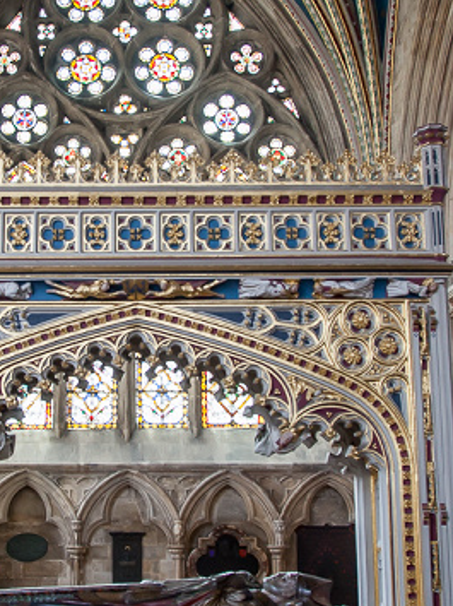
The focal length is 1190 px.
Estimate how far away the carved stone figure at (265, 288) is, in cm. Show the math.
Opposite edges: (239, 287), (298, 288)
True span ≈ 35.4 cm
Span in the image = √((298 − 239)² + (288 − 287)²) = 59 px
Depth = focal length × true span / span in the image = 1190 × 35.4 / 59 = 714.0 cm
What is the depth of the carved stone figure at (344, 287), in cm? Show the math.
Opposite edges: (313, 289), (373, 287)
True span ≈ 35.8 cm
Span in the image = √((373 − 313)² + (289 − 287)²) = 60 px
Depth = focal length × true span / span in the image = 1190 × 35.8 / 60 = 710.0 cm
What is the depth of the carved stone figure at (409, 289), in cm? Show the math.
Opposite edges: (385, 288), (437, 288)
True span ≈ 30.7 cm
Span in the image = 437 − 385 = 52 px
Depth = focal length × true span / span in the image = 1190 × 30.7 / 52 = 702.6 cm
